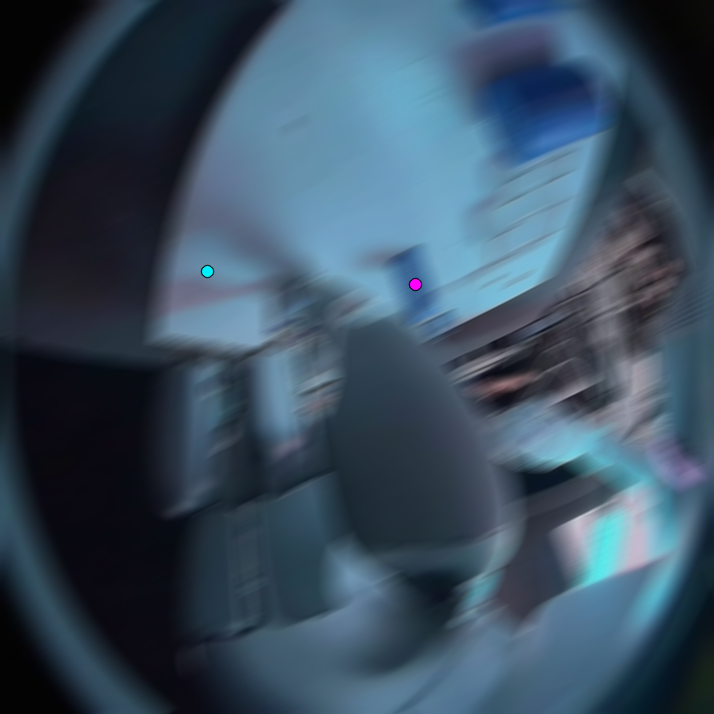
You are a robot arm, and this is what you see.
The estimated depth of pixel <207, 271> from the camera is 9.7 cm.
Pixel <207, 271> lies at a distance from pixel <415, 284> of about 12.8 cm.
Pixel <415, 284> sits 11.8 cm from the camera.
